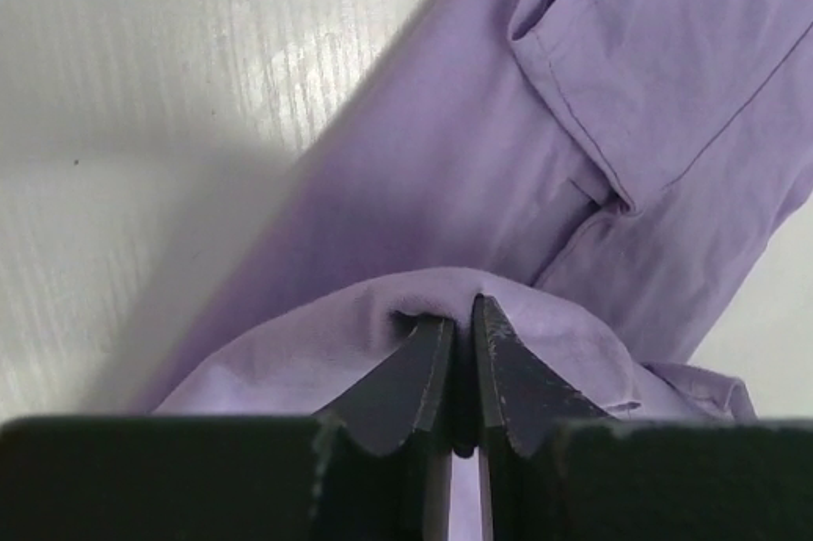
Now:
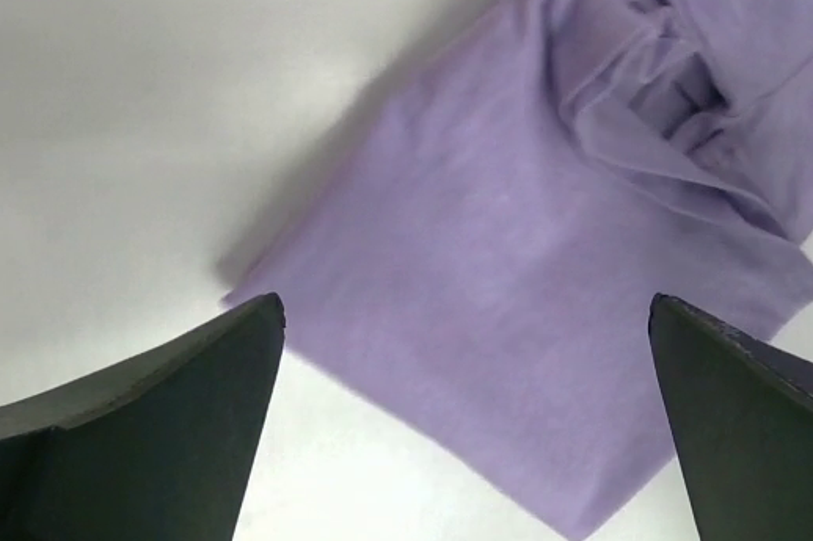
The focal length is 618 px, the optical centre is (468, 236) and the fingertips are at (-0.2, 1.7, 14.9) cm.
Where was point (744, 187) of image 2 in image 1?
[651, 279]
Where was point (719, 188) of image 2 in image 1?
[621, 295]
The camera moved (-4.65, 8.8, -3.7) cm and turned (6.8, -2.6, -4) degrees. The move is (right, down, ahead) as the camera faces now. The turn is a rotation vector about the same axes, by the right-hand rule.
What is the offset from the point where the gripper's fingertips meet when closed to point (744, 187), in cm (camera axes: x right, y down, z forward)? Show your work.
In image 1: (651, 279)
Lens distortion: small
With the camera's turn undone = (651, 279) rotated by (-6.8, 2.6, 4) degrees = (679, 369)
Parallax in y = 369 - 187 = 182 px
Pixels from centre = 369 - 236 = 133 px
Depth = (focal length × move down - pixels from centre × move ahead) / parallax = (618 × 8.8 - 133 × (-3.7)) / 182 = (5438.4 - (-492.1)) / 182 = 5930.5 / 182 = 32.6 cm
Right of the camera = (x - centre x) × depth / focal length = (744 - 468) × 32.6 / 618 = 14.6 cm
Down from the camera = (y - centre y) × depth / focal length = (187 - 236) × 32.6 / 618 = -2.6 cm
Offset = (right, down, depth) - fingertips = (14.6, -2.6, 32.6) - (-0.2, 1.7, 14.9) = (14.8, -4.3, 17.7) cm
Would closing now pinch that exact spot? no
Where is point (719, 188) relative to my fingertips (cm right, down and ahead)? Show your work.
In image 1: (621, 295)
Lens distortion: small
With the camera's turn undone = (621, 295) rotated by (-6.8, 2.6, 4) degrees = (647, 383)
Parallax in y = 383 - 188 = 195 px
Pixels from centre = 383 - 236 = 147 px
Depth = (focal length × move down - pixels from centre × move ahead) / parallax = (618 × 8.8 - 147 × (-3.7)) / 195 = (5438.4 - (-543.9)) / 195 = 5982.3 / 195 = 30.7 cm
Right of the camera = (x - centre x) × depth / focal length = (719 - 468) × 30.7 / 618 = 12.5 cm
Down from the camera = (y - centre y) × depth / focal length = (188 - 236) × 30.7 / 618 = -2.4 cm
Offset = (right, down, depth) - fingertips = (12.5, -2.4, 30.7) - (-0.2, 1.7, 14.9) = (12.7, -4.1, 15.8) cm
Would closing now pinch that exact spot? no
